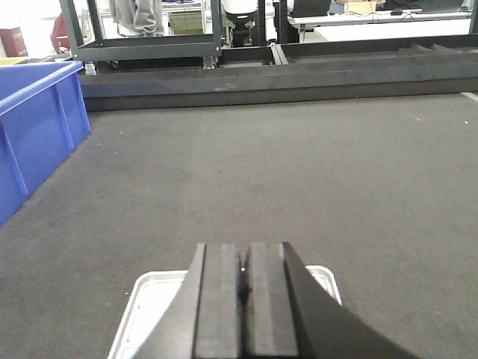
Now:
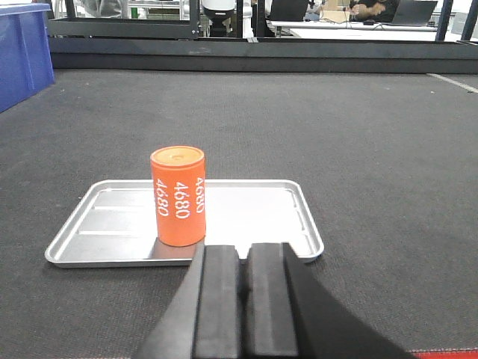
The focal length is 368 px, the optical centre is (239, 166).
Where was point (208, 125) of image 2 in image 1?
[238, 184]
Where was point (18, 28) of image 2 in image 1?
[55, 95]
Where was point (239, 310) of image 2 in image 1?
on the gripper
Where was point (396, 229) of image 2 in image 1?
[431, 330]
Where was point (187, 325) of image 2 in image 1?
on the gripper
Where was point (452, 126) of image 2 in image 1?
out of view
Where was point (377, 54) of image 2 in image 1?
[407, 78]
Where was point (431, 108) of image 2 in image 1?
[465, 148]
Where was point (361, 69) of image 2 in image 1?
[390, 93]
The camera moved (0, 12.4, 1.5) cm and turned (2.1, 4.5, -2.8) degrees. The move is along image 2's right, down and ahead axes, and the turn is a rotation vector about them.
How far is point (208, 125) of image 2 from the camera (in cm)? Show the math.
In image 1: (238, 184)
Lens distortion: small
Without the rotation = (238, 184) rotated by (-2.1, -4.5, 2.8) degrees = (208, 197)
Disparity in y = 197 - 125 = 72 px
Pixels from centre = 197 - 166 = 31 px
Depth = (focal length * move down - pixels from centre * move ahead) / disparity = (368 * 12.4 - 31 * 1.5) / 72 = (4563.2 - 46.5) / 72 = 4516.7 / 72 = 62.7 cm
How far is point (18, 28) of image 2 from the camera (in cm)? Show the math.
In image 1: (55, 95)
Lens distortion: small
Without the rotation = (55, 95) rotated by (-2.1, -4.5, 2.8) degrees = (22, 96)
Disparity in y = 96 - 28 = 68 px
Pixels from centre = 96 - 166 = -70 px
Depth = (focal length * move down - pixels from centre * move ahead) / disparity = (368 * 12.4 - (-70) * 1.5) / 68 = (4563.2 - (-105)) / 68 = 4668.2 / 68 = 68.6 cm
